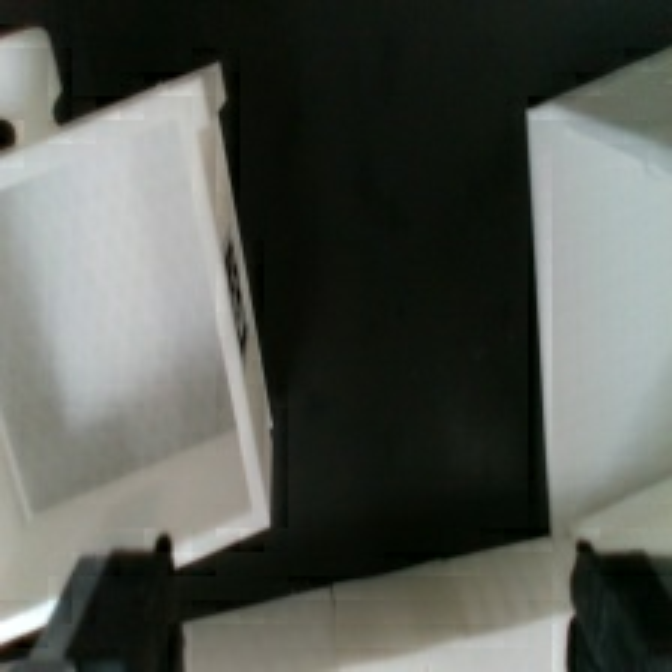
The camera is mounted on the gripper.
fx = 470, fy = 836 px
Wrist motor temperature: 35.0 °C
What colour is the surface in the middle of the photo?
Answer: Black
Checking: how far is the surface at (250,325) from my camera right now? A rough figure will do. Say it as you would aloud.
Answer: one hundred eighty-one millimetres
Which is closest to the camera between the tray at (121,301) and the pale strip at (361,586)?
Answer: the tray
Compute the depth of the surface at (313,73) in camera coordinates. A rough figure will do. Say it as you would aloud.
Answer: one hundred seventy-six millimetres
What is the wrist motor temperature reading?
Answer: 35.0 °C
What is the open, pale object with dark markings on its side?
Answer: It is an open white box or bin.
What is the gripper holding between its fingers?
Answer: Nothing
